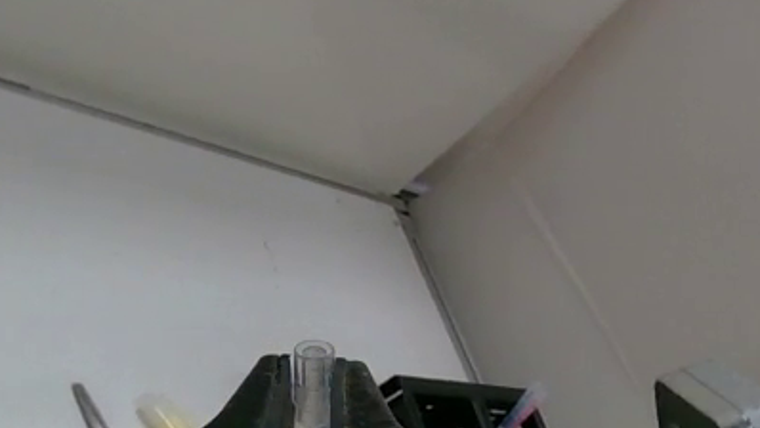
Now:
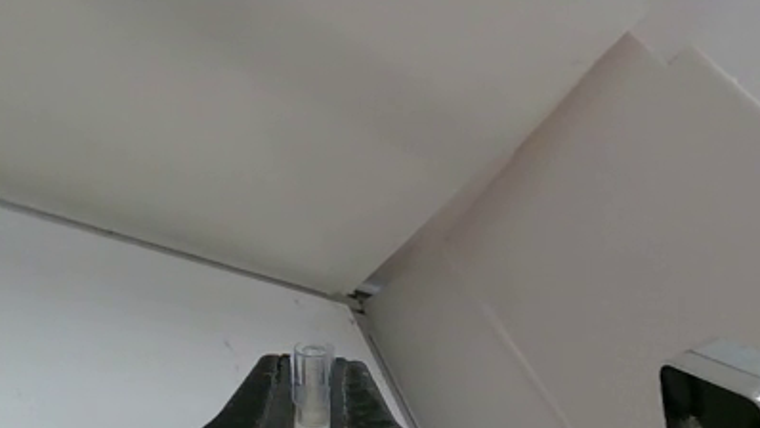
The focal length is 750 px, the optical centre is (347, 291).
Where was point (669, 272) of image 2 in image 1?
[736, 186]
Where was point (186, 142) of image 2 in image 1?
[223, 30]
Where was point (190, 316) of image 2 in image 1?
[225, 216]
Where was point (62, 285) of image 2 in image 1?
[93, 182]
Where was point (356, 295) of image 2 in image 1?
[401, 195]
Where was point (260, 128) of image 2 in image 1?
[302, 17]
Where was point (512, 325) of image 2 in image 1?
[562, 235]
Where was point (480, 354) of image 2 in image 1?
[525, 263]
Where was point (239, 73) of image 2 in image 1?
out of view
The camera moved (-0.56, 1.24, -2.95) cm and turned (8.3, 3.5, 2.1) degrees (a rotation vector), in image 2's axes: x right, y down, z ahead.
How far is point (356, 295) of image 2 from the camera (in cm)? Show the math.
Same point in image 1: (401, 195)
Lens distortion: small
Corrected for the turn = (401, 195) rotated by (-8.3, -3.5, -2.1) degrees = (353, 303)
Parallax in y = 303 - 295 = 8 px, too small to triangulate
Estimated depth ~ 113.0 cm
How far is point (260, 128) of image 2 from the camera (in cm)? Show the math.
Same point in image 1: (302, 17)
Lens distortion: small
Corrected for the turn = (302, 17) rotated by (-8.3, -3.5, -2.1) degrees = (251, 136)
Parallax in x = 251 - 260 = -9 px, too small to triangulate
Estimated depth ~ 77.4 cm
